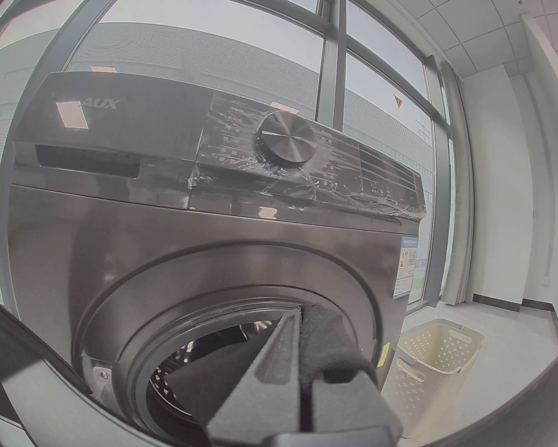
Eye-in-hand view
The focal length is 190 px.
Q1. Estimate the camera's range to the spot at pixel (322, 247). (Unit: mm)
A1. Roughly 208mm

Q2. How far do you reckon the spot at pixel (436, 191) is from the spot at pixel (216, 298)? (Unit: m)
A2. Roughly 2.098m

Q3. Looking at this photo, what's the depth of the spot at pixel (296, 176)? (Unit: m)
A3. Roughly 0.182m

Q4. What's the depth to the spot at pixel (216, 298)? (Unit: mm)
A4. Roughly 180mm

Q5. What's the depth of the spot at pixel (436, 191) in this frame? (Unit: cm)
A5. Roughly 146.6cm

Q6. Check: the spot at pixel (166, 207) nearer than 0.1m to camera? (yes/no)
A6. No

